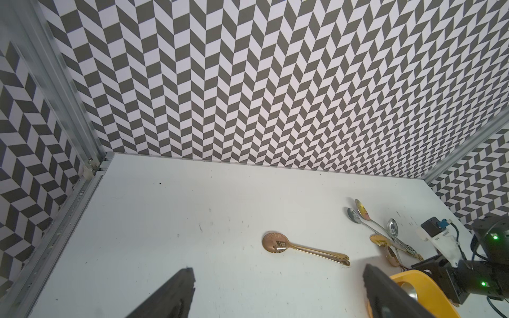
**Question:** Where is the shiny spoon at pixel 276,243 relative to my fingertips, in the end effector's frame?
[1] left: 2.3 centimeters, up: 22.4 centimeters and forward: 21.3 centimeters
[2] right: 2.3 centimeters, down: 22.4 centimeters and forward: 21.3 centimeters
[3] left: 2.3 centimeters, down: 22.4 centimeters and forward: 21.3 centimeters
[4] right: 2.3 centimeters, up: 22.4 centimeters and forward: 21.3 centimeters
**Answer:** 2

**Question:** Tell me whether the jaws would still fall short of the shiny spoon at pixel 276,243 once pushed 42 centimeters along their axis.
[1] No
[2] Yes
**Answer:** 1

